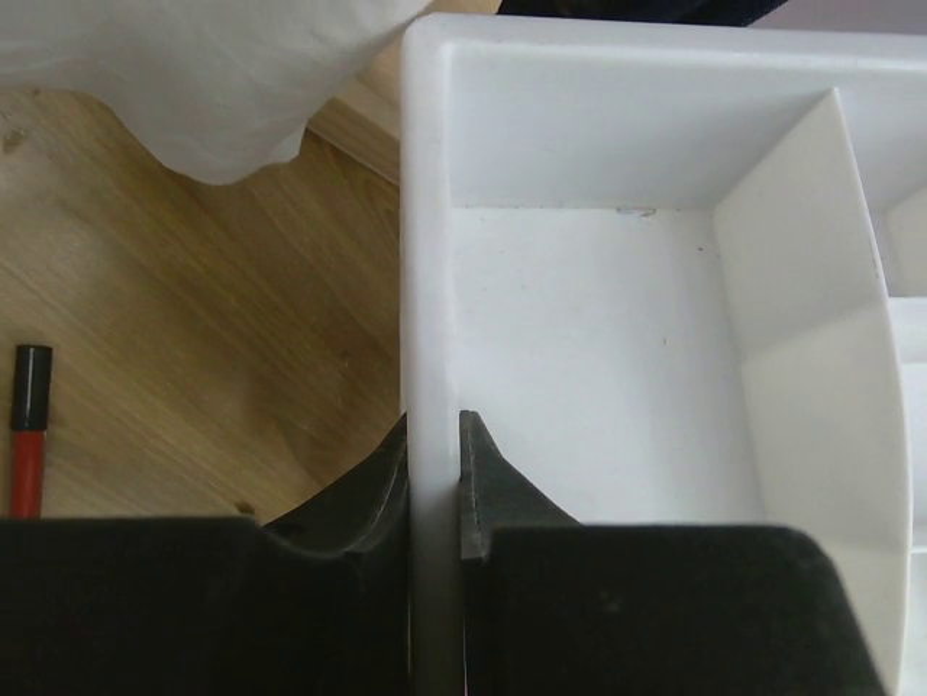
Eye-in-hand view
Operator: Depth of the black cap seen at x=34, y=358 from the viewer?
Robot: Around 25 cm.
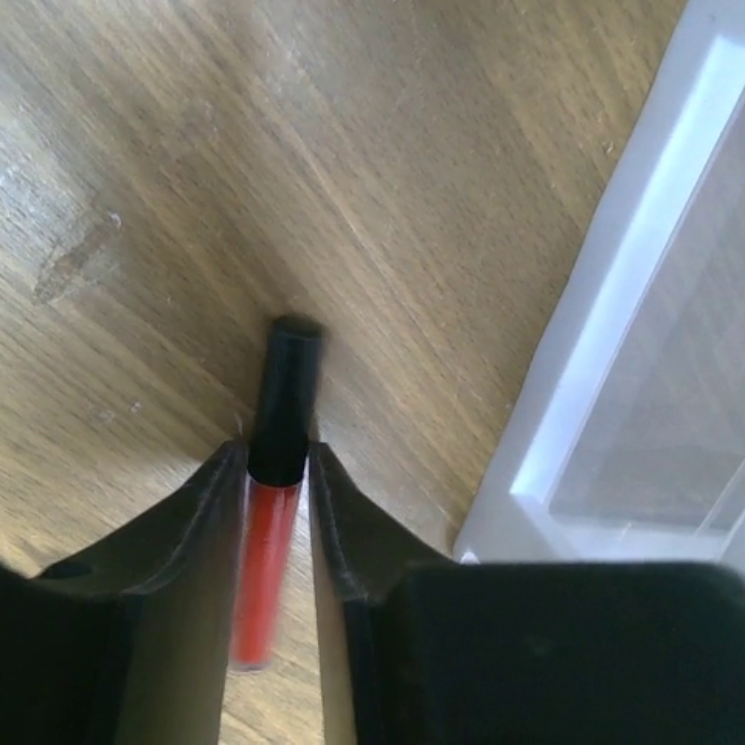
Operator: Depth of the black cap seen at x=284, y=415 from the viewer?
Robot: Around 14 cm.
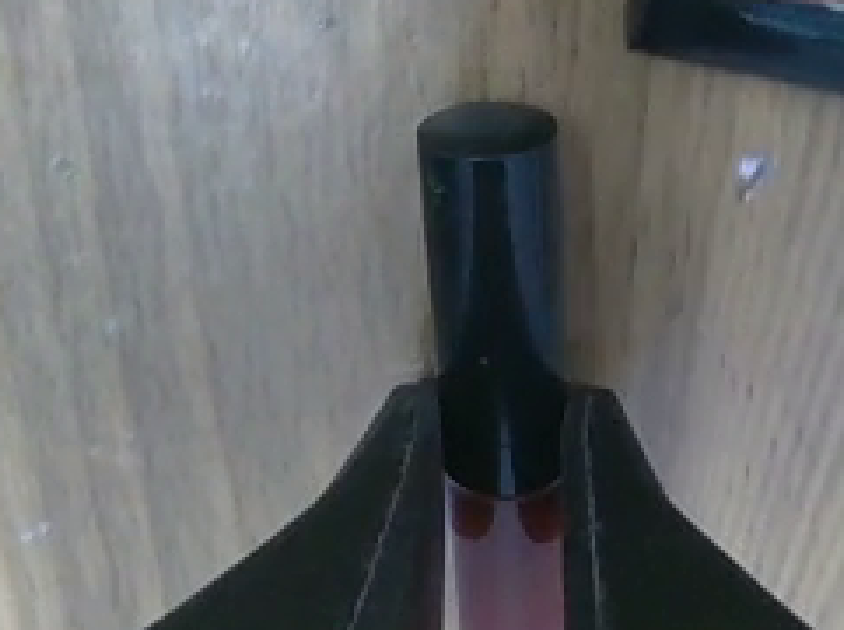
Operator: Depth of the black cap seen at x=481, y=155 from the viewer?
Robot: Around 13 cm.
